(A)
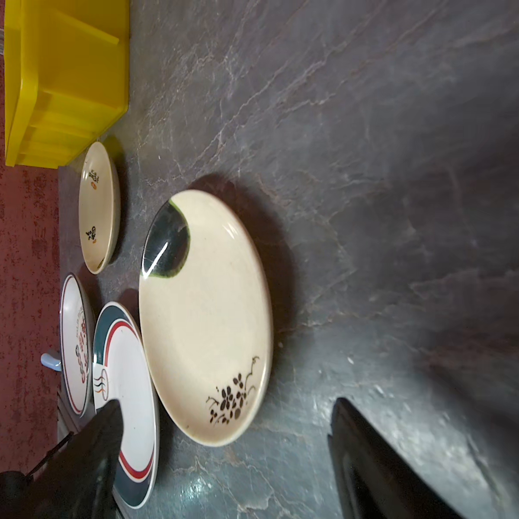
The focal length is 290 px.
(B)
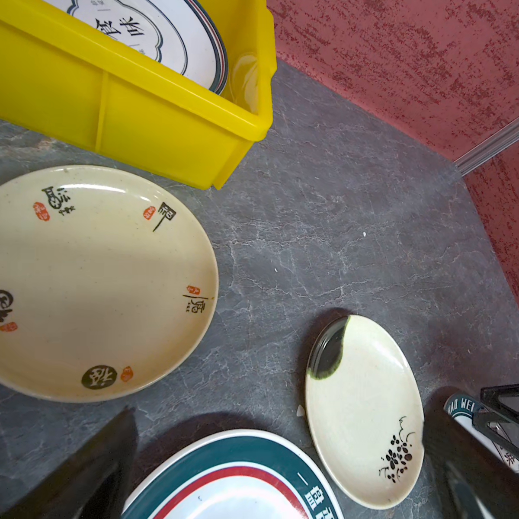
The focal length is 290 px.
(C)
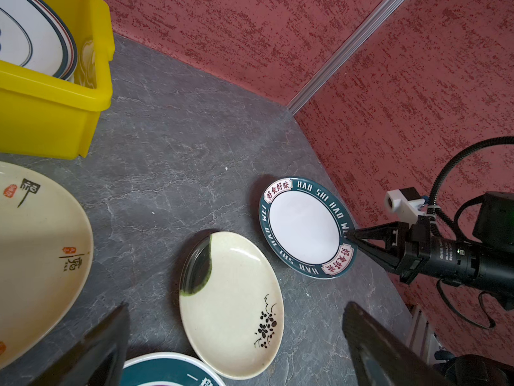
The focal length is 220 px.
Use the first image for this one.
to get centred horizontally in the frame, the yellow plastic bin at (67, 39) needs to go right.
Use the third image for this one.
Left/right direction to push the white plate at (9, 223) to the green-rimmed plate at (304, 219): right.
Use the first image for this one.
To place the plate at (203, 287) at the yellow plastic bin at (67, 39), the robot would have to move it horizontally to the left in the image.
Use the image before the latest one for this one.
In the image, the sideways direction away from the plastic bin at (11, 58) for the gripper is right.
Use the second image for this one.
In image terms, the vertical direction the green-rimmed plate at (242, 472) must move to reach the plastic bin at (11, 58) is up.
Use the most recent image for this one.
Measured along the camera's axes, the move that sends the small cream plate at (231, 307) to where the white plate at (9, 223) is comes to 18 centimetres to the left, 11 centimetres up and 9 centimetres back.
